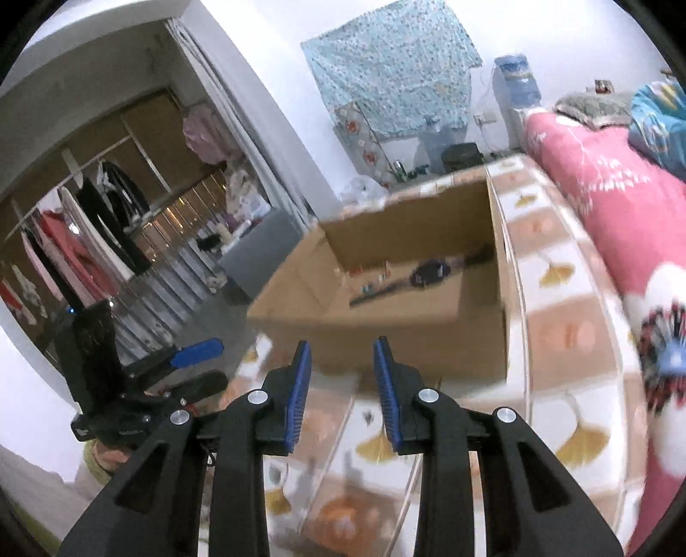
[INFO] more distant: the spot at (228, 204) or the spot at (206, 212): spot at (206, 212)
[INFO] the spot at (228, 288) distance to camera (meters): 2.29
[INFO] which nearer the spot at (212, 238) vs the spot at (316, 440): spot at (316, 440)
[INFO] distance camera to the spot at (252, 98) (meters): 1.46
[INFO] the spot at (169, 104) distance to camera (meters): 2.03
